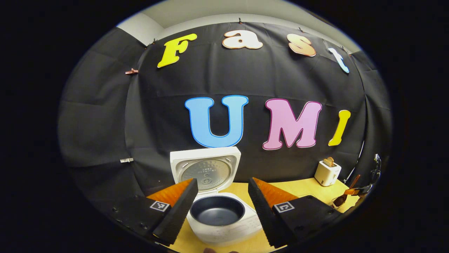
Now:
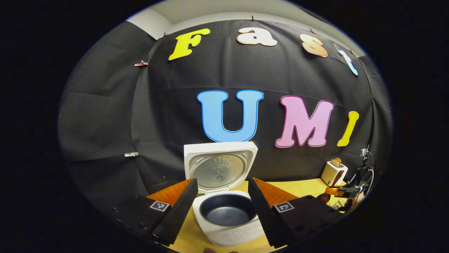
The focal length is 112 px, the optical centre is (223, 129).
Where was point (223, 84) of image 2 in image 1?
[209, 90]
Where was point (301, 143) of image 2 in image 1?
[289, 145]
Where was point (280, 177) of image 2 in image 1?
[271, 178]
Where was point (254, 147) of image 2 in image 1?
[237, 152]
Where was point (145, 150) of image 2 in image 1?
[140, 156]
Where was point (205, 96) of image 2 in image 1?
[192, 103]
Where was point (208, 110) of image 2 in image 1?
[196, 116]
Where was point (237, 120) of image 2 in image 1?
[224, 125]
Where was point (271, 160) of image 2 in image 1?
[260, 162]
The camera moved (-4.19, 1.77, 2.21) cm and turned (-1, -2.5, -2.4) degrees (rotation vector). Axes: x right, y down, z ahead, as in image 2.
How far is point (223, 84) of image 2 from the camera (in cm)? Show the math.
Same point in image 1: (209, 90)
Lens distortion: too large to triangulate
Depth ≈ 54.1 cm
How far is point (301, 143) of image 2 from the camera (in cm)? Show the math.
Same point in image 1: (289, 145)
Lens distortion: too large to triangulate
Depth ≈ 51.7 cm
